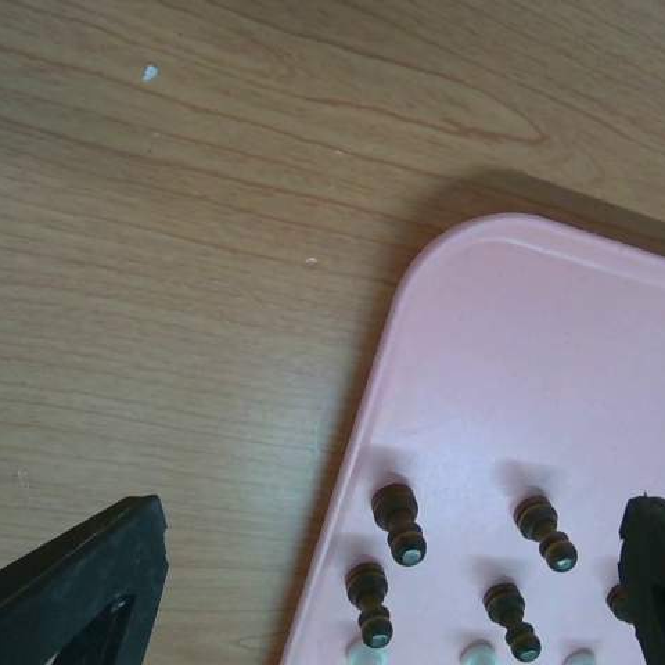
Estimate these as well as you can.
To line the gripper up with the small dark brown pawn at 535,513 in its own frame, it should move 5.2 centimeters right and 7.2 centimeters down.
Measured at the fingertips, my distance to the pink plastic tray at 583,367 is 11.8 centimeters.
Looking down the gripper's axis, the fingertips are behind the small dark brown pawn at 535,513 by 8.2 centimeters.
